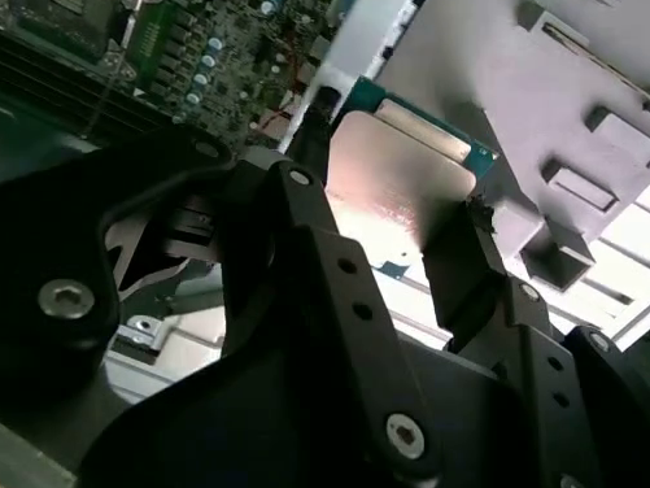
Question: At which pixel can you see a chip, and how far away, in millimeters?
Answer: column 400, row 170, 140 mm

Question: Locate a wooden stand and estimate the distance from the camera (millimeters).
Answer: Not visible.

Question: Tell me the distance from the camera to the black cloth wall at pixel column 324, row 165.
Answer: Can't see any black cloth wall.

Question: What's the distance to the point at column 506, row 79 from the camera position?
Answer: 338 mm.

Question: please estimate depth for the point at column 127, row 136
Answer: 367 mm.

